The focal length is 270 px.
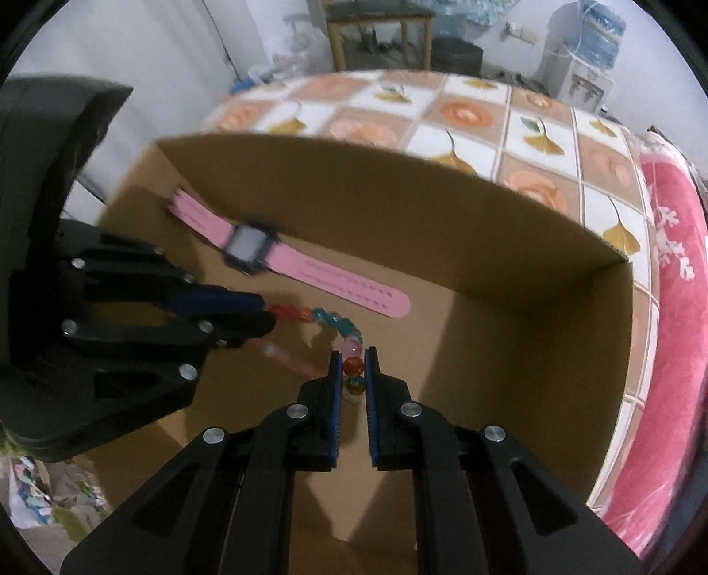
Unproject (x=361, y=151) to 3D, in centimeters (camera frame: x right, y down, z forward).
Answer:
(0.5, -6.0, 10.4)

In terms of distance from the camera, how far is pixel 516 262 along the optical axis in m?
0.12

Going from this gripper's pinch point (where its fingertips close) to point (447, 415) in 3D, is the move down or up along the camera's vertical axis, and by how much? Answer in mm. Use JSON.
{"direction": "down", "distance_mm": 48}

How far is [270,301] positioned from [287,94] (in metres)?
0.31

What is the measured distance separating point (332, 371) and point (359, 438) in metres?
0.10

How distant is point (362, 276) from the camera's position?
0.656ft

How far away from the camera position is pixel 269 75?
0.94 m

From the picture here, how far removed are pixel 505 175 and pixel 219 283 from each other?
0.942 ft

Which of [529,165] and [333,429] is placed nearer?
[333,429]

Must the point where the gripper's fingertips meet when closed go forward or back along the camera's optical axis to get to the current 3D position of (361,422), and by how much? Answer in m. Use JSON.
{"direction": "forward", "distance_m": 0.042}

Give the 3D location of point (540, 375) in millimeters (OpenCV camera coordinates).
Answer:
(110, 48, 124)

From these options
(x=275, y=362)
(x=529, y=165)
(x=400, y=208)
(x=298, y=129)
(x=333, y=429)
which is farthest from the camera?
(x=298, y=129)

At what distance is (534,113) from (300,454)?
16.29 inches

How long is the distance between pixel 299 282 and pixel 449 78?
36.5cm

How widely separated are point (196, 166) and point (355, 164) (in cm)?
12.7

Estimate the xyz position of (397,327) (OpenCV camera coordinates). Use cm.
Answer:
(3.3, 2.4, 18.7)

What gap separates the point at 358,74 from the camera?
31.4cm

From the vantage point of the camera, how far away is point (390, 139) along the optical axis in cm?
24.9

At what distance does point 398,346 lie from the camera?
0.18 metres

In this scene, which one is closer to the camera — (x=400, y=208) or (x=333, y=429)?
(x=333, y=429)

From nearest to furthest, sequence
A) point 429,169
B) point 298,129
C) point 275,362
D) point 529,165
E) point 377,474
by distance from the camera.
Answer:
point 429,169, point 377,474, point 275,362, point 529,165, point 298,129

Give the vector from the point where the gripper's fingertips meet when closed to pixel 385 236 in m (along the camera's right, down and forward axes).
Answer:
(0.020, -0.070, 0.032)

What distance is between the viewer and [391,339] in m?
0.18

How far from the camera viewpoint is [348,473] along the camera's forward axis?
160 millimetres

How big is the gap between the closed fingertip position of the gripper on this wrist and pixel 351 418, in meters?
0.07

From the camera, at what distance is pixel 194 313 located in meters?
0.11
